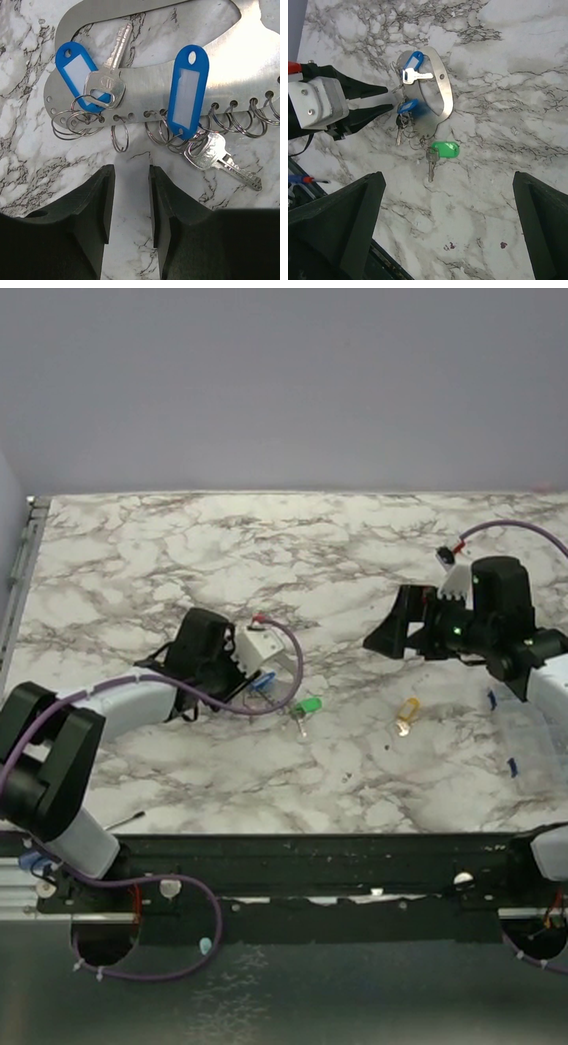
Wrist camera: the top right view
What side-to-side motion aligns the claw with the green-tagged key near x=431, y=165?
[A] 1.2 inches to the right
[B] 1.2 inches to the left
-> [B] 1.2 inches to the left
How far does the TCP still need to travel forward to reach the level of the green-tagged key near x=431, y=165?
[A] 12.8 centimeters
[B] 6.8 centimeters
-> [A] 12.8 centimeters
